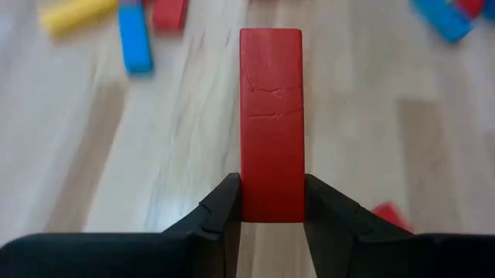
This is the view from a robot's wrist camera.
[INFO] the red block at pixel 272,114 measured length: 2.9 inches
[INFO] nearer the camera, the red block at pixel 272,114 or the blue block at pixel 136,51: the red block
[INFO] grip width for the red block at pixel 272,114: 0.9 inches
